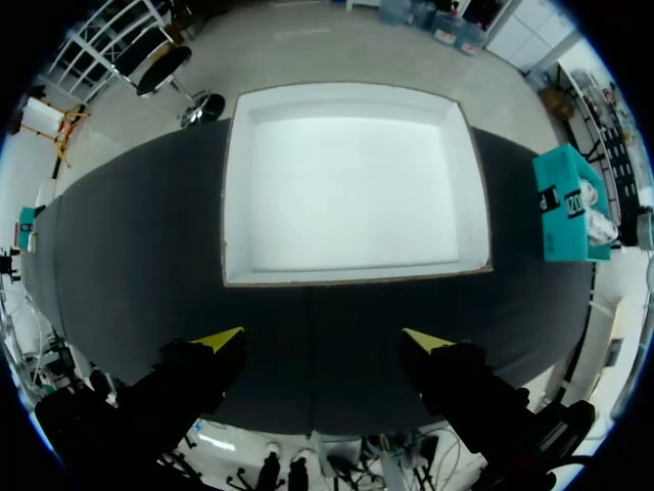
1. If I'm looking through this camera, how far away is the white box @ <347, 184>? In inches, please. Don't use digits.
Fourteen inches.
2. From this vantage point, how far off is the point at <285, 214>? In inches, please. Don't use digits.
Fourteen inches.
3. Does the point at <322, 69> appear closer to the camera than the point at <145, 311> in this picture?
No.
